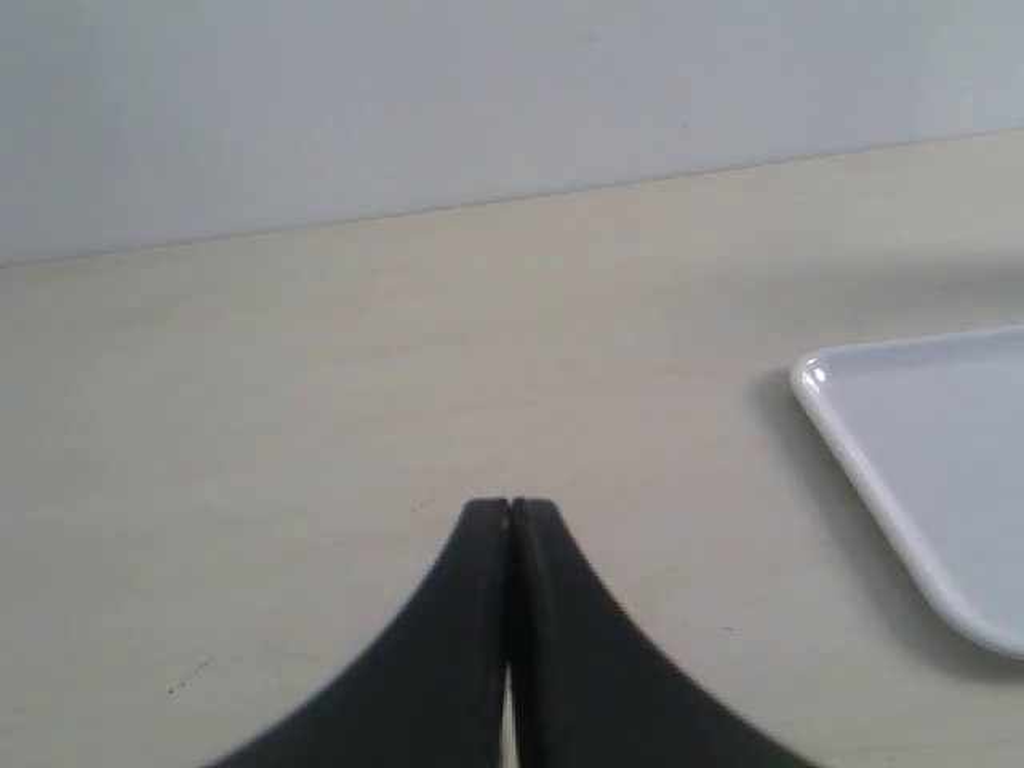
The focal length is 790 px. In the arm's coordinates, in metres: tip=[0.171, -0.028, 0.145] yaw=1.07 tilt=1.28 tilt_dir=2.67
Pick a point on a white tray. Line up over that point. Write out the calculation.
White tray: pixel (919, 416)
Going straight down, the gripper lands: below the image
Gap right in the image ≈ 0.179 m
Gap up in the image ≈ 0.208 m
Image right, in the arm's axes = (cos(yaw), sin(yaw)) = (cos(1.07), sin(1.07)) = (0.480, 0.877)
Image up, in the arm's axes = (-sin(yaw), cos(yaw)) = (-0.877, 0.480)
Move = gap right × image right + gap up × image up = 0.179 × (0.480, 0.877) + 0.208 × (-0.877, 0.480) = (-0.096, 0.257) m
New position = tip + move = (0.171, -0.028) + (-0.096, 0.257) = (0.075, 0.229) m
Distance to move = √((-0.096)² + 0.257²) = 0.274 m
Lined up to begin with (within 0.02 m)? 0.274 ≥ 0.02, so no
